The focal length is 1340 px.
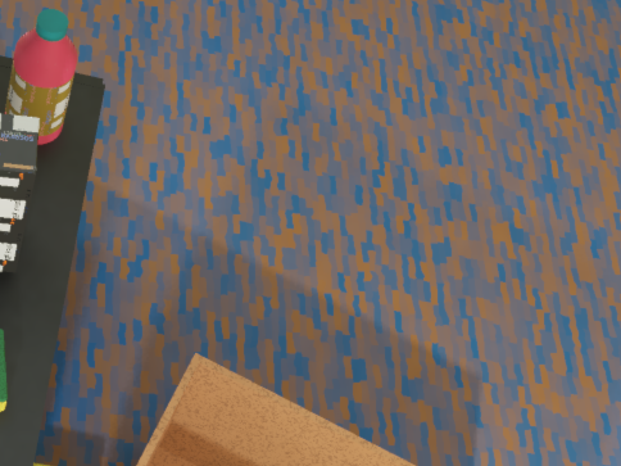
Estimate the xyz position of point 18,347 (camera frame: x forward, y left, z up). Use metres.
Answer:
(1.248, 0.274, -0.107)

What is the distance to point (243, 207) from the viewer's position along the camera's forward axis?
1.78 metres

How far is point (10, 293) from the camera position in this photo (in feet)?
4.18

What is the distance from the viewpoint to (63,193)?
1.35 meters

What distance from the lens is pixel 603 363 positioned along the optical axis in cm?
181.3

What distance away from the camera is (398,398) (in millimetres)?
1693

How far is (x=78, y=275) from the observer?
1.66 metres

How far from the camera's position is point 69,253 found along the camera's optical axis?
4.323ft

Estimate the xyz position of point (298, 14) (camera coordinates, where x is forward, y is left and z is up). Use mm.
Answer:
(2000, 18, 325)

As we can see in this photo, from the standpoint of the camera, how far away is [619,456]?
5.713 ft

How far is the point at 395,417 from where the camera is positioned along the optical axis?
167.7 cm
